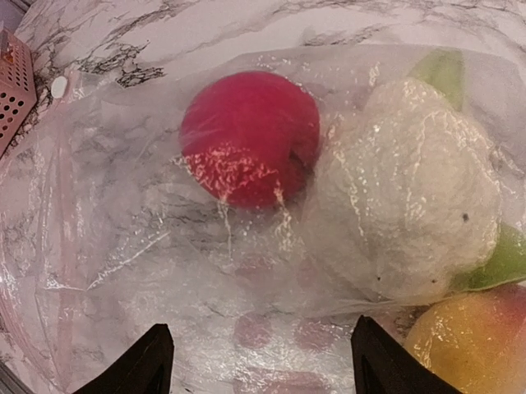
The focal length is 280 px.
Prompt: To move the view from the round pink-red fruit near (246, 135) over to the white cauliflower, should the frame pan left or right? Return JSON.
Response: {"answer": "right"}

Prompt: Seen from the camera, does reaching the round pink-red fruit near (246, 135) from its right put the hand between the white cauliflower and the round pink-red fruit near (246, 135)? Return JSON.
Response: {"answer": "yes"}

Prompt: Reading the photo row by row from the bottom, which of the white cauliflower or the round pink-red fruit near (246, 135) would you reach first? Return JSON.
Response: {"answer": "the white cauliflower"}

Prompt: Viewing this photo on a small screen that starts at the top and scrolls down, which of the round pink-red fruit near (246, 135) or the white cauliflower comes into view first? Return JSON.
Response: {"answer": "the round pink-red fruit"}

